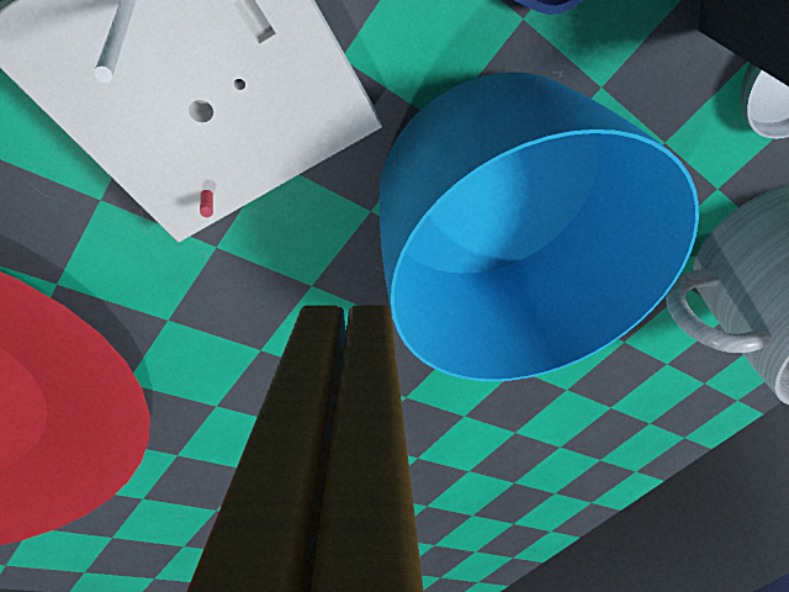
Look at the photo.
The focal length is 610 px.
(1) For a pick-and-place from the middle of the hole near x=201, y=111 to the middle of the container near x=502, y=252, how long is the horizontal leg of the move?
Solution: 5.5 inches
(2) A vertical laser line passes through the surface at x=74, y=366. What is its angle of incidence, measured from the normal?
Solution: 15 deg
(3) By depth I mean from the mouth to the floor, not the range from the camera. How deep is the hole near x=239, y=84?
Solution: 0.3 inches
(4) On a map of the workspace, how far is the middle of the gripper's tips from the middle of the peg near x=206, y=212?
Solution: 3.1 inches
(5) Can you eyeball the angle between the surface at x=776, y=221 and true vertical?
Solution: 5 deg
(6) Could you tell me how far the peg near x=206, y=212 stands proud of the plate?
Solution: 0.5 inches
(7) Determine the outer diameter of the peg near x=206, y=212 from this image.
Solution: 0.2 inches
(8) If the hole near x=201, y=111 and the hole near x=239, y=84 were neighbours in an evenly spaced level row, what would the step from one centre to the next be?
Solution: 0.7 inches
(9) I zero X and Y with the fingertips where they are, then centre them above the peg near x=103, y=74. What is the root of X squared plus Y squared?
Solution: 1.8 inches
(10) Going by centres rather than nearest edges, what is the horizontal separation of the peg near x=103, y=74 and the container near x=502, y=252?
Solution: 6.7 inches
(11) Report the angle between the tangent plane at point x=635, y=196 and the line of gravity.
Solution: 8 deg
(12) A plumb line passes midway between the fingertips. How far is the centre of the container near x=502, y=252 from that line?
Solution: 5.2 inches
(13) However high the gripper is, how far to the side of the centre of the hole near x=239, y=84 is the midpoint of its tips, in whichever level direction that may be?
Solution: 1.2 inches
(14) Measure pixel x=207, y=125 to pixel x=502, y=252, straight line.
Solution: 6.5 inches
